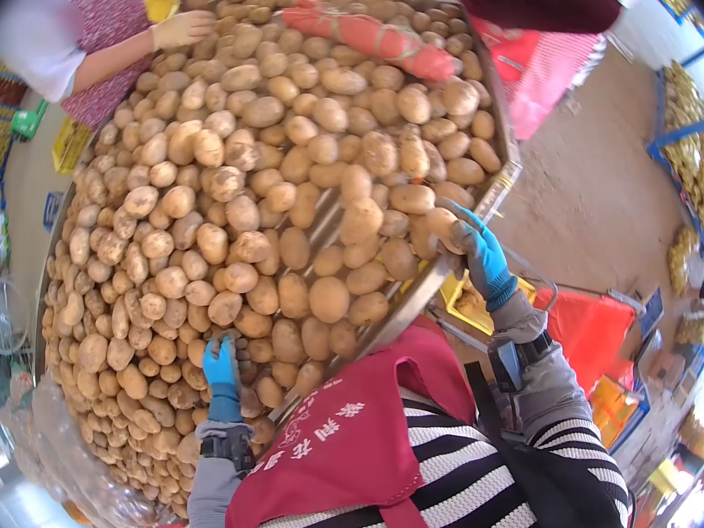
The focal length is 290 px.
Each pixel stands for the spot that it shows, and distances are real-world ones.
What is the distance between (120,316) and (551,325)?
1121 millimetres

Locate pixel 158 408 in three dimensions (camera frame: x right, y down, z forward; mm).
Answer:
(-409, 304, 440)

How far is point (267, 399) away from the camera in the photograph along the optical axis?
49.0 cm

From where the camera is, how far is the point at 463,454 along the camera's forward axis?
0.186m

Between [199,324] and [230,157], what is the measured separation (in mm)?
303

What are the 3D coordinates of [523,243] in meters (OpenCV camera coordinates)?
(0.842, -0.105, 1.218)

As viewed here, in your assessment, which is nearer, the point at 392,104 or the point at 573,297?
the point at 392,104

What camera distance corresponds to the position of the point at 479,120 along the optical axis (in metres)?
0.466

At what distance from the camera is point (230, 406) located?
39.6 centimetres

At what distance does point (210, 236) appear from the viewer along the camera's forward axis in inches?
16.95

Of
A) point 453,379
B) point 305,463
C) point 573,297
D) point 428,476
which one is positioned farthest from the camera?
point 573,297

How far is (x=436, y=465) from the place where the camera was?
177mm

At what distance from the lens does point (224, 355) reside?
0.425 m

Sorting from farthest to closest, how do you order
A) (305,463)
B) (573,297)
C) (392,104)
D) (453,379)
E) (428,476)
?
1. (573,297)
2. (392,104)
3. (453,379)
4. (305,463)
5. (428,476)

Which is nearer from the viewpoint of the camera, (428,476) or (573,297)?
(428,476)

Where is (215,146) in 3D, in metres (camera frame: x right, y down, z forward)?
(-0.224, -0.194, 0.402)

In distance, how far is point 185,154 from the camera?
428 mm

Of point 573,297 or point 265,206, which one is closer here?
point 265,206

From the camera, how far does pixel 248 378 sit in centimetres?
49.5

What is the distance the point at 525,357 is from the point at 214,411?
473 millimetres

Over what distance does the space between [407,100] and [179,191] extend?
41.7 cm

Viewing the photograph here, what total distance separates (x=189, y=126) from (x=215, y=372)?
43.7 cm

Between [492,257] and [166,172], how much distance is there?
53.2 cm
